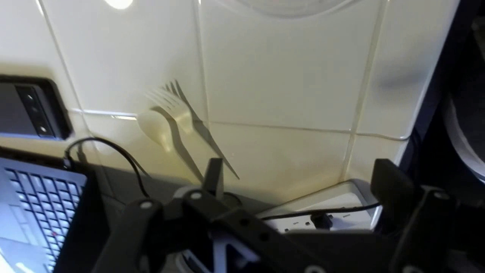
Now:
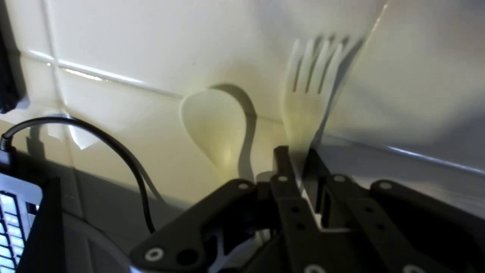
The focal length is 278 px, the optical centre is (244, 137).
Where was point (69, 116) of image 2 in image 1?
[93, 136]
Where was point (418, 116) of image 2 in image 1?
[246, 105]
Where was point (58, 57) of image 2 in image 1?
[83, 109]
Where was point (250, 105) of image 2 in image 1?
[170, 115]
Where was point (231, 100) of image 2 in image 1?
[157, 114]
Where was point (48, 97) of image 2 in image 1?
[82, 129]
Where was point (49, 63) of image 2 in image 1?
[80, 112]
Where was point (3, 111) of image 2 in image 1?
[64, 139]
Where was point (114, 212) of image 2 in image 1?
[128, 190]
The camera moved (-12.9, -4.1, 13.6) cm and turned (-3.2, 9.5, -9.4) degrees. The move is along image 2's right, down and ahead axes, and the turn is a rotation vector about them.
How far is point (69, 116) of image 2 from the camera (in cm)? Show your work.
Match in image 1: (93, 136)
Lens distortion: small
Without the rotation = (93, 136) rotated by (3.2, -9.5, 9.4) degrees = (30, 88)
Shift in x = 30 - 69 = -39 px
Pixels from centre = 30 - 244 = -214 px
Depth = (focal length * move right - pixels from centre * move ahead) / shift = (278 * (-12.9) - (-214) * 13.6) / (-39) = (-3586.2 - (-2910.4)) / (-39) = -675.8 / (-39) = 17.3 cm
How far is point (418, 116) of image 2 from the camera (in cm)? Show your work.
Match in image 1: (246, 105)
Lens distortion: small
Without the rotation = (246, 105) rotated by (3.2, -9.5, 9.4) degrees = (206, 86)
Shift in x = 206 - 418 = -212 px
Pixels from centre = 206 - 244 = -38 px
Depth = (focal length * move right - pixels from centre * move ahead) / shift = (278 * (-12.9) - (-38) * 13.6) / (-212) = (-3586.2 - (-516.8)) / (-212) = -3069.4 / (-212) = 14.5 cm
